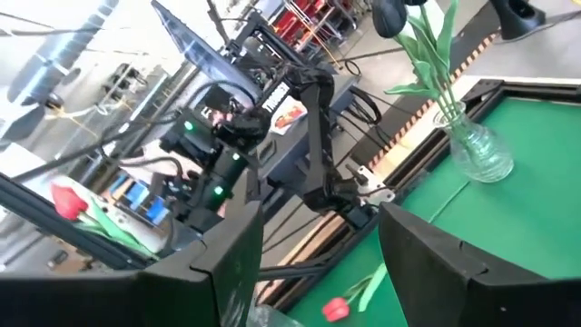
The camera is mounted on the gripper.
Q: From where this photo was taken, how far away is pixel (479, 56)? (in centimeters)
A: Maybe 236.2 centimetres.
Q: Looking at this photo, what's the depth of pixel (191, 42)? (in centimeters)
A: 89.8 centimetres or so.
Q: What is the depth value of pixel (353, 84)? (in centimeters)
A: Roughly 94.1 centimetres.
Q: What is the depth value of pixel (534, 63)? (in centimeters)
A: About 183.3 centimetres from the camera.
Q: Which of pixel (559, 104) and pixel (310, 140) is at the front, depth-wise?
A: Pixel (559, 104).
Q: In this image, is pixel (317, 16) over 1000 centimetres away from the camera?
A: No
Q: How far does pixel (310, 140) sit from pixel (353, 84)? (in centimeters)
A: I get 40.7 centimetres.
Q: Quick check: how far is pixel (191, 42) from pixel (317, 16)? (in centimeters)
A: Just about 477.8 centimetres.
